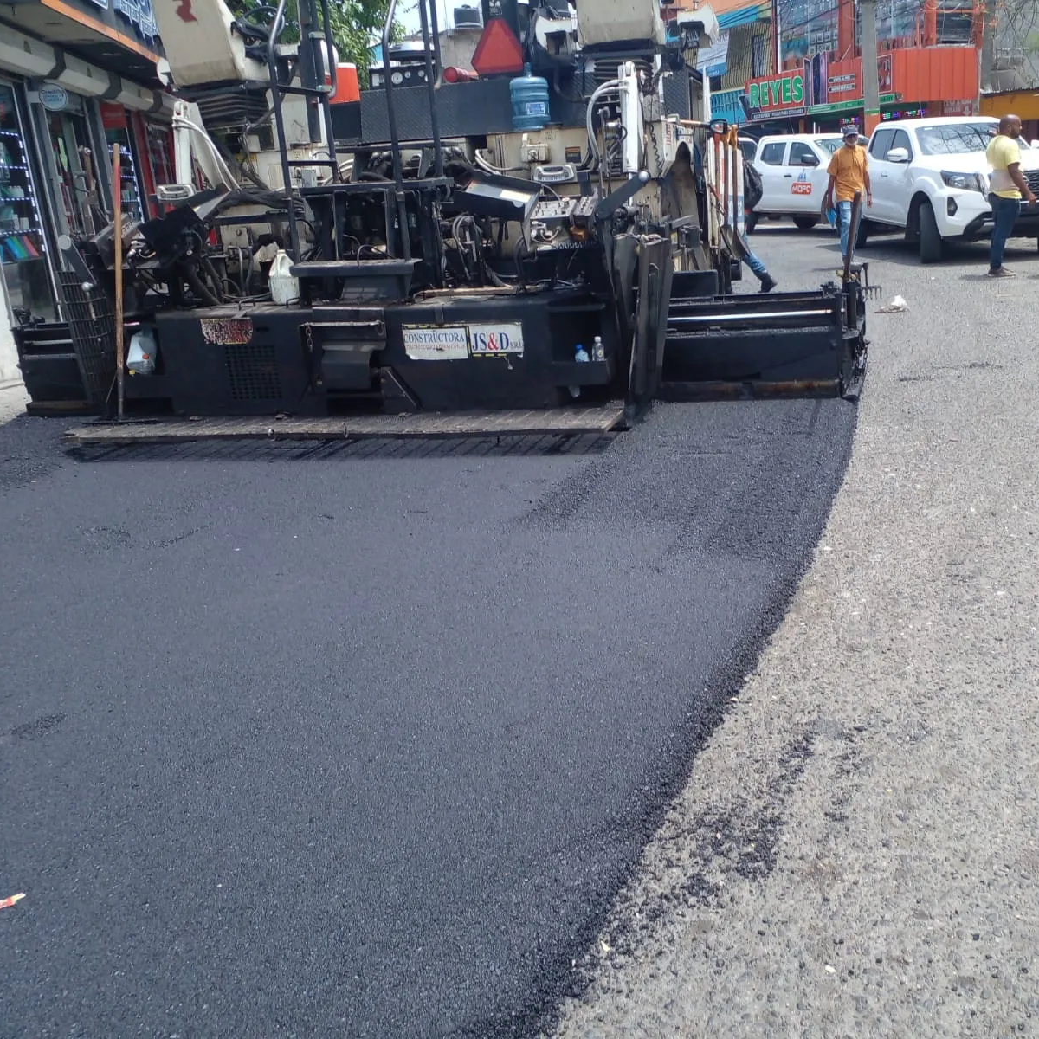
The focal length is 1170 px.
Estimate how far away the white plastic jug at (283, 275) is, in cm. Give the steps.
Opposite edges: (279, 250), (290, 304)
Real span ≈ 36.9 cm
Span in pixels = √((290 − 279)² + (304 − 250)²) = 55 px
Distance from the camera = focal length × real span ÷ span in pixels = 1170 × 36.9 ÷ 55 = 785.0 cm
